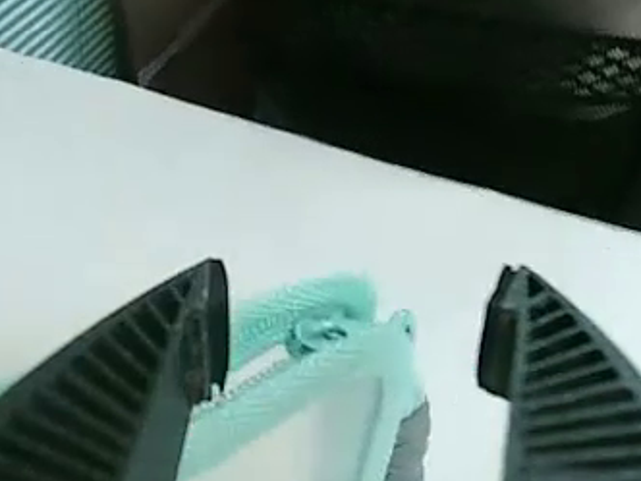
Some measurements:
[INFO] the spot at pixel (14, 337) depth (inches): 16
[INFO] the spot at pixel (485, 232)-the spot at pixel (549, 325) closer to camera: spot at pixel (549, 325)
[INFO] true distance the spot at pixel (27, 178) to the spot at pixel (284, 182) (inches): 6
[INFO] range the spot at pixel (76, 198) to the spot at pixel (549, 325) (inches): 16
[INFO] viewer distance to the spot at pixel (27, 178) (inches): 19
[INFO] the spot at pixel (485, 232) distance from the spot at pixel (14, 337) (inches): 10
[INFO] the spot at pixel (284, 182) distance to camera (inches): 20
